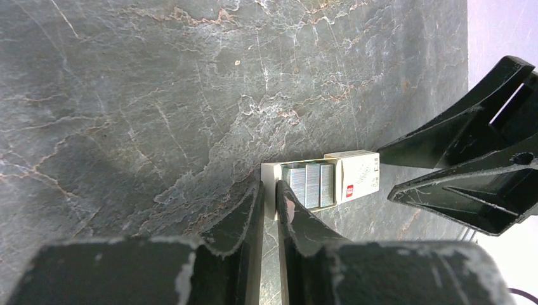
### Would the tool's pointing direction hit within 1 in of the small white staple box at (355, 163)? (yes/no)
no

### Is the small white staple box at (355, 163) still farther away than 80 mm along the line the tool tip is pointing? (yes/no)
no

